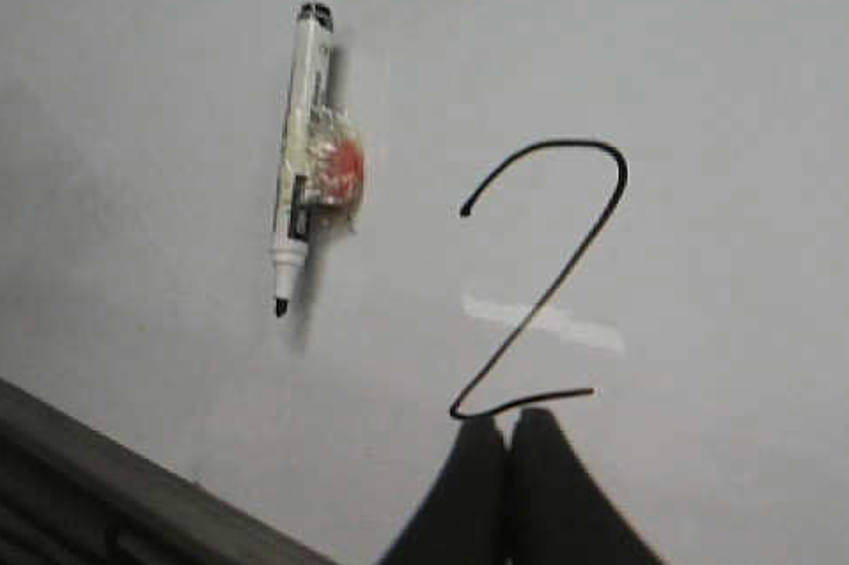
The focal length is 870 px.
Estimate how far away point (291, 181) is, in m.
0.352
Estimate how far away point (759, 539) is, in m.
0.242
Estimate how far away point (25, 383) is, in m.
0.486
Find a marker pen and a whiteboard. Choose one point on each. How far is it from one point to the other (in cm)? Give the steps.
Marker pen: pixel (303, 154), depth ≈ 35.6 cm
Whiteboard: pixel (787, 68), depth ≈ 26.7 cm
Difference across the image ≈ 17.0 cm
Depth difference = 35.6 - 26.7 = 8.9 cm
Straight-line distance = sqrt(difference across the image^2 + depth difference^2) = sqrt(17.0^2 + 8.9^2) = 19.2 cm
